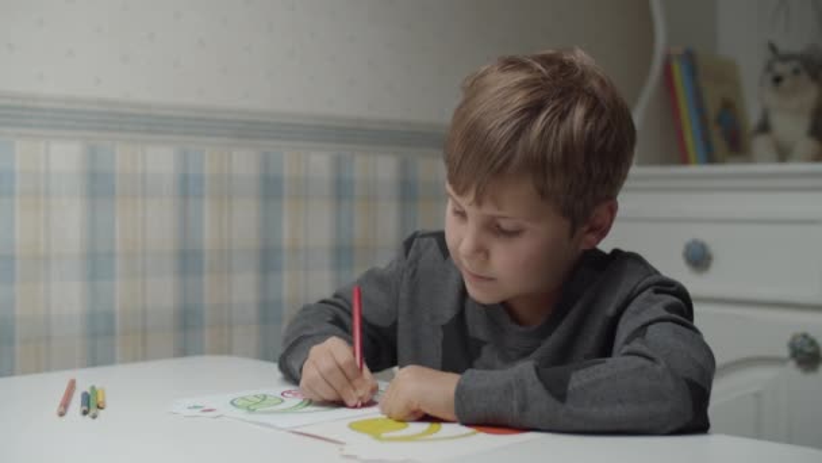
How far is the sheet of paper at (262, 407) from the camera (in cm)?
94.1
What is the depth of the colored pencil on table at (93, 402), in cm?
94.0
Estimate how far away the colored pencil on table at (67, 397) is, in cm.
96.8
